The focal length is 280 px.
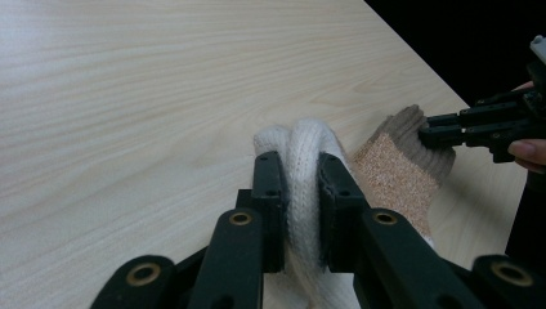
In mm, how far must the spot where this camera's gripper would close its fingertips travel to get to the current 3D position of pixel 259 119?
155

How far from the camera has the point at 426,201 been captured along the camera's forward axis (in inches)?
10.71

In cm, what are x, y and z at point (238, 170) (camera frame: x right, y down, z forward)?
(-2.7, 1.2, 22.0)

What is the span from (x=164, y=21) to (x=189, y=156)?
0.16 m

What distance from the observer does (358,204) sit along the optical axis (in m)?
0.07

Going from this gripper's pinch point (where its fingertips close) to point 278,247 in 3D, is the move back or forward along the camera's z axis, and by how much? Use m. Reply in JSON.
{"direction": "back", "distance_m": 0.034}

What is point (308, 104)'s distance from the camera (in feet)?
1.01

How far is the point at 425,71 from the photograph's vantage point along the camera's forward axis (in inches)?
20.85

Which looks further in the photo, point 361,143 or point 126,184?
point 361,143

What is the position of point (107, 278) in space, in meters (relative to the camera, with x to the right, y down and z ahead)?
(-0.088, 0.066, 0.147)

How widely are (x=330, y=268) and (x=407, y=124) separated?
0.909 feet

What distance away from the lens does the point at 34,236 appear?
14.2 centimetres

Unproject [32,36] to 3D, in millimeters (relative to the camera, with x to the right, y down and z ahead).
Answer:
(-175, -86, 202)

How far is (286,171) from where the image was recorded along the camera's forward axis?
0.10m

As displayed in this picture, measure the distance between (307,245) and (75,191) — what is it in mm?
146

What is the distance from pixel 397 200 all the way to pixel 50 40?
313 millimetres

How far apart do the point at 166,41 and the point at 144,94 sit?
72mm

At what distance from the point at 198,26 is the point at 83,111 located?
0.516 feet

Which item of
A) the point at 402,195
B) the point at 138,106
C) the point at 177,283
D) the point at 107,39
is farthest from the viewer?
the point at 402,195

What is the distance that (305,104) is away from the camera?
30.5 cm

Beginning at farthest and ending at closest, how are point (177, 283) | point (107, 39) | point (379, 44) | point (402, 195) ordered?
point (379, 44), point (402, 195), point (107, 39), point (177, 283)

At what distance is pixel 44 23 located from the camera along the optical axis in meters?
0.21

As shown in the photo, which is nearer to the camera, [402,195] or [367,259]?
[367,259]

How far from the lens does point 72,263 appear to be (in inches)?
5.65

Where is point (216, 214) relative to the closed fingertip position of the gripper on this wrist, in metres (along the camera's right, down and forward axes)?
(-0.048, 0.034, 0.079)

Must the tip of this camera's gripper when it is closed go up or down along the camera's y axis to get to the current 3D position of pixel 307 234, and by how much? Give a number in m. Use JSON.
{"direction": "down", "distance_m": 0.018}

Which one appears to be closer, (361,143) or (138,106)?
(138,106)
